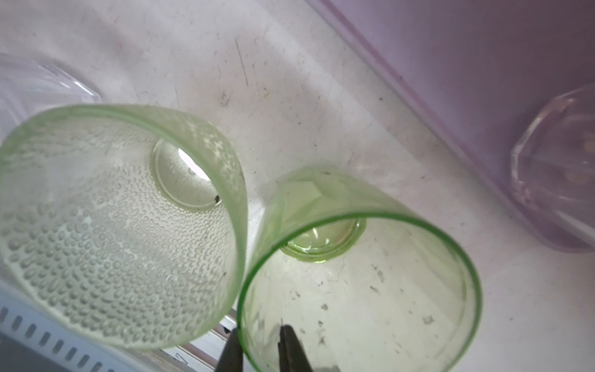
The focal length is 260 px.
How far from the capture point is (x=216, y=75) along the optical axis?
12.5 centimetres

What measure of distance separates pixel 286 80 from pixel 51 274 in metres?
0.121

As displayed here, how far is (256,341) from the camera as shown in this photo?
90mm

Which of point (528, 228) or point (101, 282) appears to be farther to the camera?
point (528, 228)

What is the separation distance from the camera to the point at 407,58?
5.12 inches

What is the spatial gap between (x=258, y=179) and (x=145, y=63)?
80 millimetres

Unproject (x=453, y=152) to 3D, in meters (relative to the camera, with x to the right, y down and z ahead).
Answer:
(0.078, -0.016, 0.146)

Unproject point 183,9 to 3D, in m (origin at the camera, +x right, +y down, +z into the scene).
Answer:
(-0.054, -0.077, 0.115)

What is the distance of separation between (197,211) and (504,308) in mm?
207

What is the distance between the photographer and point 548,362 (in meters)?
0.208

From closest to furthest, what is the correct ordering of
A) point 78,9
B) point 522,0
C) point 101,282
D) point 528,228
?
point 101,282
point 78,9
point 522,0
point 528,228

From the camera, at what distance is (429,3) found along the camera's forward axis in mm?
124

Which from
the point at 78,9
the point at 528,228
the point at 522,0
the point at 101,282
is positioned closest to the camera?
the point at 101,282

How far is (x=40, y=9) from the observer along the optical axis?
107 mm

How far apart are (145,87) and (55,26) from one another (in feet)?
0.158

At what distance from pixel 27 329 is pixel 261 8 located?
25.8 centimetres

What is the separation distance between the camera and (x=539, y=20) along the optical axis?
13.2cm

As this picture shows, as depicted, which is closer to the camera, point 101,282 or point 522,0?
point 101,282

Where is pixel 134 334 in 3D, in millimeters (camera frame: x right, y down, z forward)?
(-55, 47, 77)

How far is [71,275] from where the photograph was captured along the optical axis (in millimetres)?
77

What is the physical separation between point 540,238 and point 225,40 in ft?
0.658

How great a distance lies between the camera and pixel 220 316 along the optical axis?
7.5cm

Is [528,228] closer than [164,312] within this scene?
No
